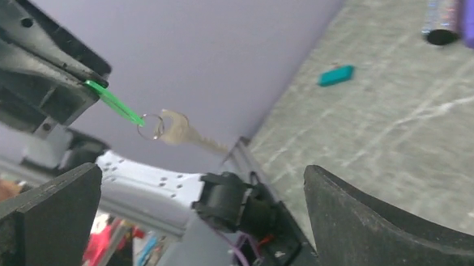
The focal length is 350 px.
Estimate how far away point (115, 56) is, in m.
0.77
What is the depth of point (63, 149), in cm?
57.0
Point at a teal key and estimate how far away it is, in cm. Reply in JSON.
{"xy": [337, 75], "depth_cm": 65.2}
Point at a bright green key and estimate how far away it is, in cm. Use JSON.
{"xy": [117, 105], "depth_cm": 21.3}
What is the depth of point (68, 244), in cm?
11.6
